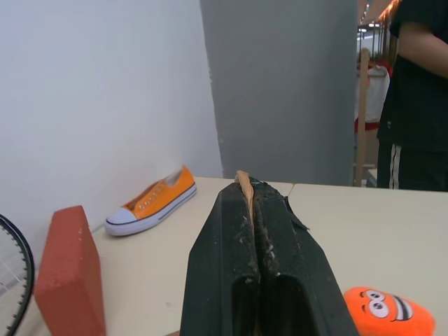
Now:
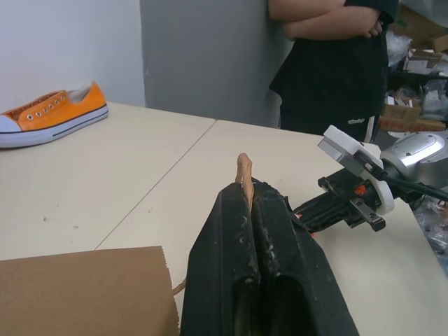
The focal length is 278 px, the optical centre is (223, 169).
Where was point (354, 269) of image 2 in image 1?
out of view
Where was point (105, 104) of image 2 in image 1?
[194, 183]
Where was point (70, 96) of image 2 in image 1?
[167, 181]
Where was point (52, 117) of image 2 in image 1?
[157, 204]
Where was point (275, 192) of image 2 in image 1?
on the gripper
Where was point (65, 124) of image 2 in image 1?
[166, 208]
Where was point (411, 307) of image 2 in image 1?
out of view
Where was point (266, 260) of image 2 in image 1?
on the gripper
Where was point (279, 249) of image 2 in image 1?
on the gripper
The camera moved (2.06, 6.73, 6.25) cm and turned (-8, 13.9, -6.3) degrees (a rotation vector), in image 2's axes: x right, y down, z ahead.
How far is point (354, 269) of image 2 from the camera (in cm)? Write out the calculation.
In image 1: out of view, so can't triangulate
Depth by eye ≈ 28.7 cm
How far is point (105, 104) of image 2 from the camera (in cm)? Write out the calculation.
In image 1: (194, 183)
Lens distortion: small
Without the rotation = (194, 183) rotated by (8, -13.9, 6.3) degrees = (123, 136)
Parallax in y = 136 − 104 = 32 px
Pixels from centre = 136 − 169 = -33 px
Depth = (focal length × move down − pixels from centre × move ahead) ÷ parallax = (278 × 6.73 − (-33) × 6.25) ÷ 32 = (1870.94 − (-206.25)) ÷ 32 = 2077.19 ÷ 32 = 64.9 cm
